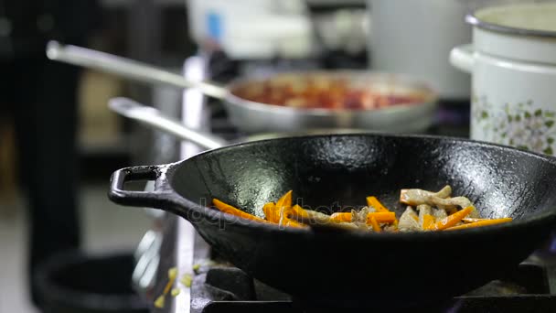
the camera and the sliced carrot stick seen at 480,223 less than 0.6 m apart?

Nope.

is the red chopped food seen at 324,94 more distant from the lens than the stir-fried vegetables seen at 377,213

Yep.

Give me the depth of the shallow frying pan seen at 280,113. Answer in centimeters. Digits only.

150.3

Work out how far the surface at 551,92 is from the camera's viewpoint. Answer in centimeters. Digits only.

123.9

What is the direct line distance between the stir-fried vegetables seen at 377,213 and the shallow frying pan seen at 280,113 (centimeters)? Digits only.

40.6

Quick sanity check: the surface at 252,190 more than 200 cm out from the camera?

Nope.

